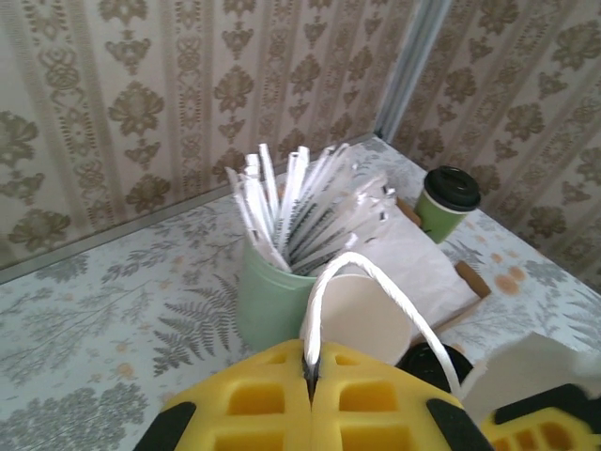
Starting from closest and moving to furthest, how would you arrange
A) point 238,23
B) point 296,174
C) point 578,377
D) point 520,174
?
point 578,377
point 296,174
point 238,23
point 520,174

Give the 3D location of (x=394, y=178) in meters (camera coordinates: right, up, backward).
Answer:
(0.182, 0.094, -0.730)

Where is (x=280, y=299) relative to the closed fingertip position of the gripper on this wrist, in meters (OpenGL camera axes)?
(-0.024, -0.035, -0.255)

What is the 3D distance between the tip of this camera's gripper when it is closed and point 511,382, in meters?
0.121

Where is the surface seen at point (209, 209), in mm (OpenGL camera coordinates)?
(-147, 27, -574)

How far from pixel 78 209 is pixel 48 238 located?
53 mm

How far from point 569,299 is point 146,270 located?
654 millimetres

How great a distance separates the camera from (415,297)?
1.569 ft

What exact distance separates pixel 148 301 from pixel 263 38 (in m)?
0.380

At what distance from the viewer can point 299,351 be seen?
0.084 metres

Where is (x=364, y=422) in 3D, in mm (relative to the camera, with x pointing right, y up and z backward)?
(10, -31, -58)

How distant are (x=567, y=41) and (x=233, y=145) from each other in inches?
21.89

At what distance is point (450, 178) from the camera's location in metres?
0.547

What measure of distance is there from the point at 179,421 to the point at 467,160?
82.0 centimetres

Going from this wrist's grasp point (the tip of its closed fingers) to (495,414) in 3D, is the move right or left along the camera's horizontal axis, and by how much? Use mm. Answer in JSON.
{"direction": "right", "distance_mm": 82}

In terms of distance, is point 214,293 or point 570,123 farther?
point 570,123

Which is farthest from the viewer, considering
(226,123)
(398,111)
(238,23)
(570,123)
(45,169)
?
(398,111)

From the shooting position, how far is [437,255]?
1.738ft

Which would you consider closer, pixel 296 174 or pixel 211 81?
pixel 296 174

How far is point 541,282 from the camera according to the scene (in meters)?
0.609

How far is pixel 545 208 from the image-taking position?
69.1 centimetres

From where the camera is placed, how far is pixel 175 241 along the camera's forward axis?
0.517m

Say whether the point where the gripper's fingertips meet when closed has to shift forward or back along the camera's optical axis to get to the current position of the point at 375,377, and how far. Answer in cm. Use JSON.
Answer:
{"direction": "back", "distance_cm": 2.2}

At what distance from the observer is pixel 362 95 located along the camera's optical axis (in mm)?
757

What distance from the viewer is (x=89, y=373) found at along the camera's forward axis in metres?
0.378

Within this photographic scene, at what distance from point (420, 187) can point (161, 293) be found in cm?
51.7

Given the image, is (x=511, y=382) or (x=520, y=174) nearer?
(x=511, y=382)
